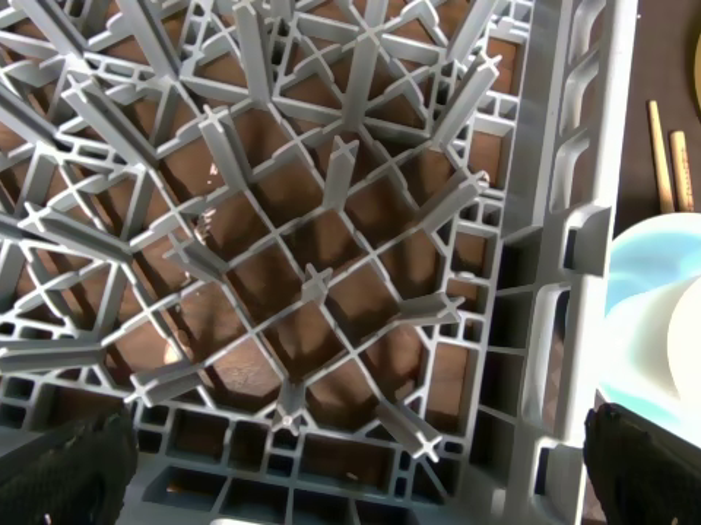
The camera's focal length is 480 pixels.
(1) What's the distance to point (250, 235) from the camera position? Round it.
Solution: About 27 cm
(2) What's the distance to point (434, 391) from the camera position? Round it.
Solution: About 27 cm
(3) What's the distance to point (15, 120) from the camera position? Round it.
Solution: About 23 cm
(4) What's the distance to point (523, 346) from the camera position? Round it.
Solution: About 23 cm
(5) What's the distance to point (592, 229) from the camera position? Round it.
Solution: About 20 cm
